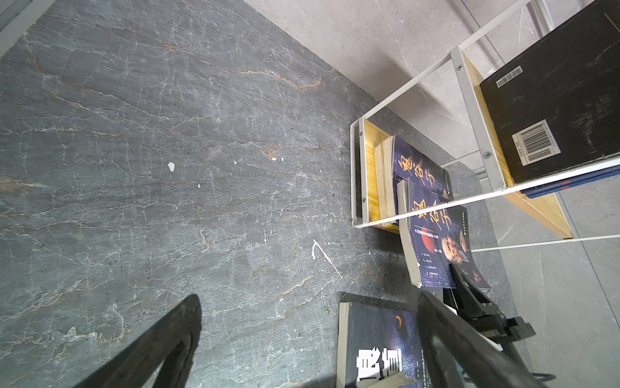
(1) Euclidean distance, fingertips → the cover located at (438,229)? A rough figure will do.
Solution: around 33 centimeters
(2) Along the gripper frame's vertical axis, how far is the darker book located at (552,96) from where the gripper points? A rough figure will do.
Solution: up 6 centimeters
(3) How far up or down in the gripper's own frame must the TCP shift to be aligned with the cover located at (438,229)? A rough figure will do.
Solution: down 13 centimeters
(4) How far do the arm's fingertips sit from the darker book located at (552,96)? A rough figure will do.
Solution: around 30 centimeters
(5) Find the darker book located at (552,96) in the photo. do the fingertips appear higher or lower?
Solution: lower
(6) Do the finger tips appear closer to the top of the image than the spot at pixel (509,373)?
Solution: yes
